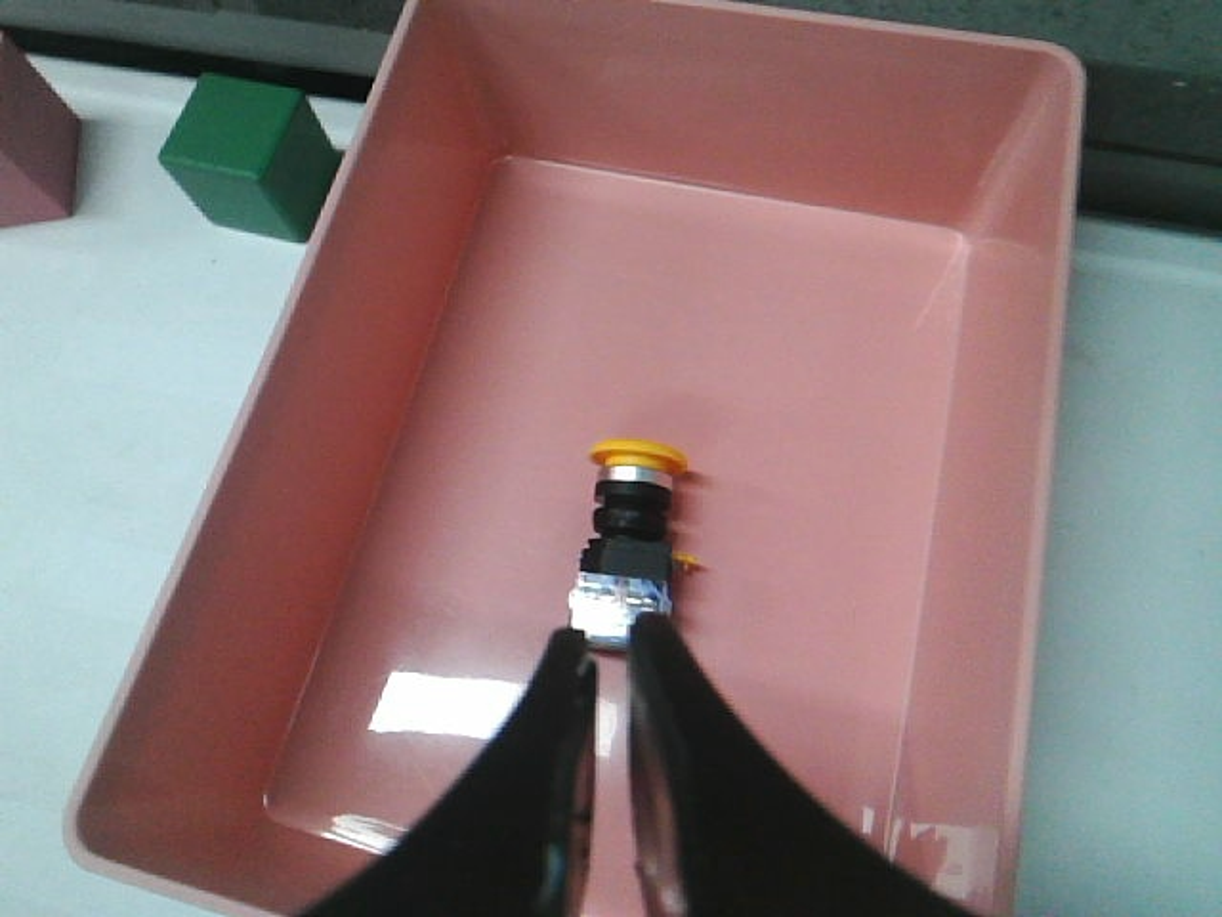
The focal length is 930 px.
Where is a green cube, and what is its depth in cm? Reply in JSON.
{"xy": [249, 151], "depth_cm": 38.1}
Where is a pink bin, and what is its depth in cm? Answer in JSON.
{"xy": [757, 237], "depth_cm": 40.8}
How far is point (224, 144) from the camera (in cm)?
38.2
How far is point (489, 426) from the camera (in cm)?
38.4
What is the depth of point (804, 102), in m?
0.351
